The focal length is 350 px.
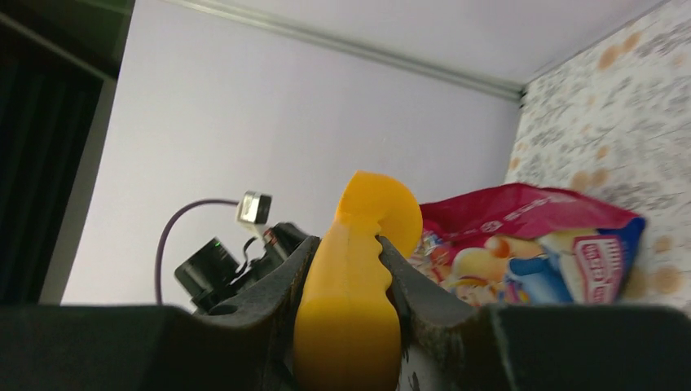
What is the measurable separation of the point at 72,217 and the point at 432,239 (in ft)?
8.345

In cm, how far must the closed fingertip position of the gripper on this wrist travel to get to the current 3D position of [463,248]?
23.8

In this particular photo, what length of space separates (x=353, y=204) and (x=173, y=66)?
0.846 meters

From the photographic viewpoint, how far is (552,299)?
0.339 metres

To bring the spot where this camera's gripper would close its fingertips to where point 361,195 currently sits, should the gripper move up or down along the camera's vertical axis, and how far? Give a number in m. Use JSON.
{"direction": "up", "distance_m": 0.020}

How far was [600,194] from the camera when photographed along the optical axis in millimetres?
482

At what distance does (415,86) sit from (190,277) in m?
0.663

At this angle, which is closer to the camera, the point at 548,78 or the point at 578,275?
the point at 578,275

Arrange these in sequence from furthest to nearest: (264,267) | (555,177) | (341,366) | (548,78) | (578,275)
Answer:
(548,78) → (555,177) → (264,267) → (578,275) → (341,366)

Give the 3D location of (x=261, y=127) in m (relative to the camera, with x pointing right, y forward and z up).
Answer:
(-0.210, 0.846, 0.173)

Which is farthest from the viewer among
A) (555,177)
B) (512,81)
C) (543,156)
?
(512,81)

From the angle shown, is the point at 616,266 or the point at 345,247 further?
the point at 616,266

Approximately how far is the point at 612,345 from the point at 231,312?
6.3cm

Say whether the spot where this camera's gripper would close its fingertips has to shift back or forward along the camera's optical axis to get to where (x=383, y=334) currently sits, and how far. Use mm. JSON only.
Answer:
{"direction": "back", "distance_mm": 76}

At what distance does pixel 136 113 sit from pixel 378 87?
0.583m

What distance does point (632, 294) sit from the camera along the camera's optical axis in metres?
0.394

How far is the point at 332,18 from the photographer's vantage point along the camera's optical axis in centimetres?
76.7

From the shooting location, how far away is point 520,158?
73.6cm

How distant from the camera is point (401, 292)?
86 mm

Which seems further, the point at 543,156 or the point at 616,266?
the point at 543,156

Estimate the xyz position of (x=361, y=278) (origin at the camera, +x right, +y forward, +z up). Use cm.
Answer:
(0.3, 9.0, -2.0)

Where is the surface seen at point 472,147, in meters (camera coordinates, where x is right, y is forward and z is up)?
(0.304, 0.866, 0.127)

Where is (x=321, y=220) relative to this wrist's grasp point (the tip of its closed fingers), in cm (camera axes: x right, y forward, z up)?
(-6.5, 70.4, -3.2)

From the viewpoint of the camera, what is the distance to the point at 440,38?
2.394 ft

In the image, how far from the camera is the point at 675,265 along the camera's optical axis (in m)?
0.356

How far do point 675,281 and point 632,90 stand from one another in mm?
268

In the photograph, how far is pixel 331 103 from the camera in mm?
852
